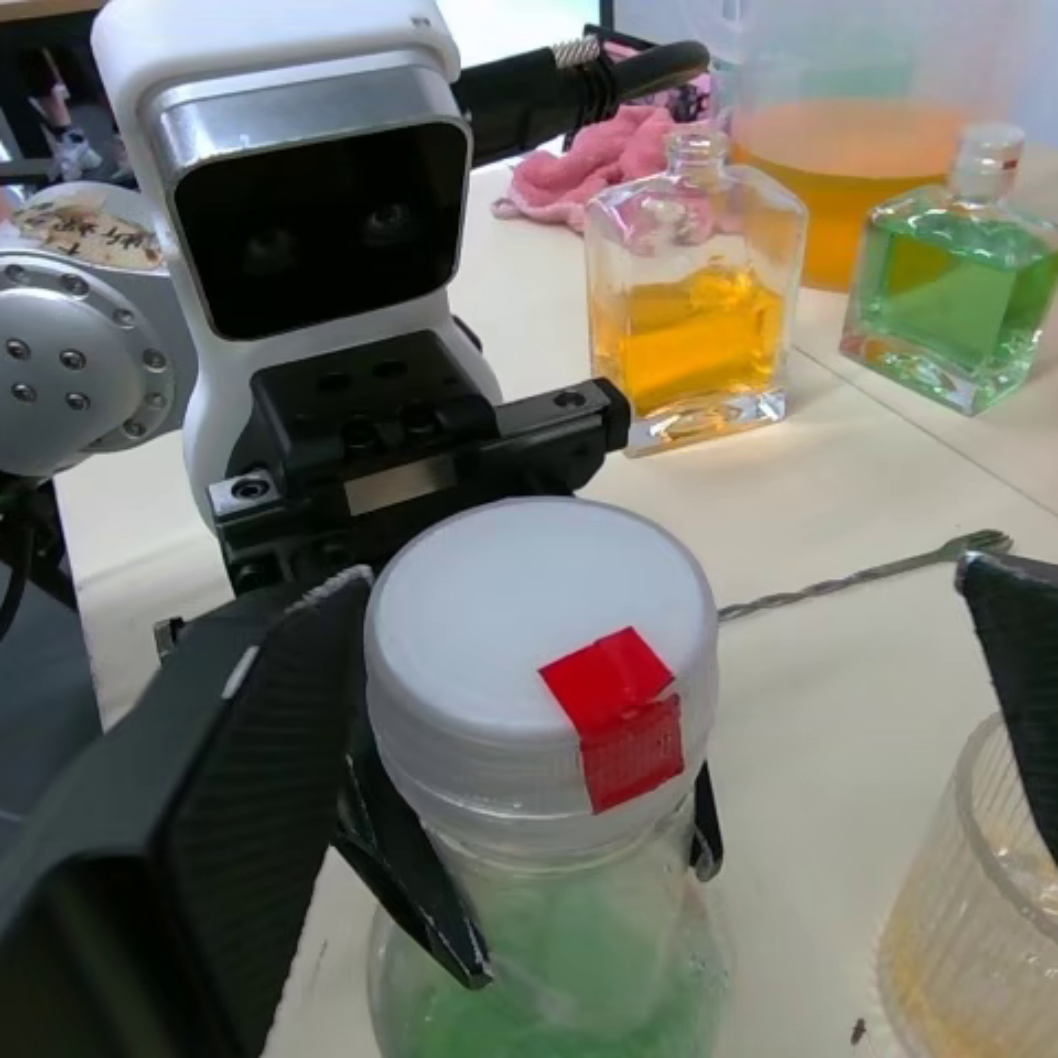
> If the white cap seen at (x=512, y=585) and the bottle seen at (x=959, y=270) are sorted by x with reverse=True, which ends up last, the bottle seen at (x=959, y=270) or the white cap seen at (x=512, y=585)?
The white cap
> What sign is the bottle seen at (x=959, y=270)'s horizontal offset from centre if rightward counts as positive, positive or negative?
Positive
> If the image is covered over from the top downward, is the white cap seen at (x=512, y=585) hidden before the bottle seen at (x=959, y=270)?
No
> Scanning the photo bottom row first and moving up, which gets encountered later, the white cap seen at (x=512, y=585) or the bottle seen at (x=959, y=270)?
The bottle
